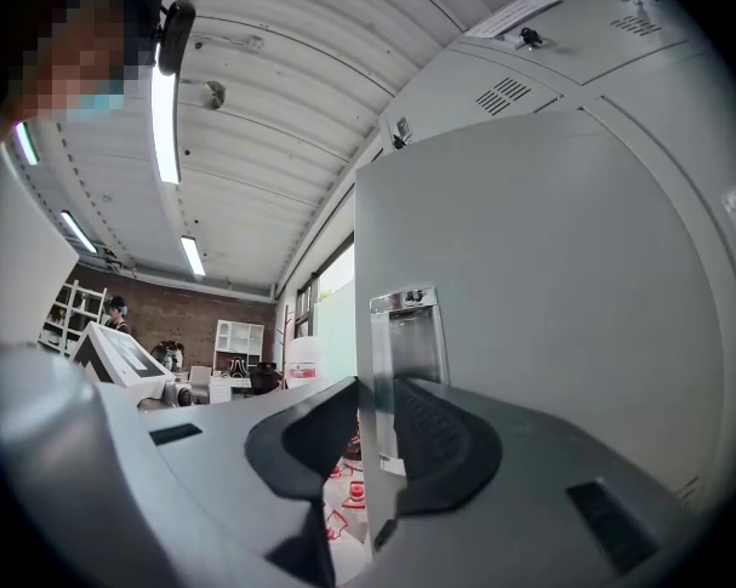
the point at (530, 250) distance to camera	0.09 m
the locker door @ (531, 283) distance to camera	0.08 m
the metal latch plate @ (405, 330) distance to camera	0.11 m
the point at (274, 228) distance to camera	2.31 m
the point at (410, 184) distance to camera	0.13 m
the point at (465, 250) distance to camera	0.10 m
the point at (514, 301) distance to camera	0.09 m
the point at (380, 429) depth value	0.10 m
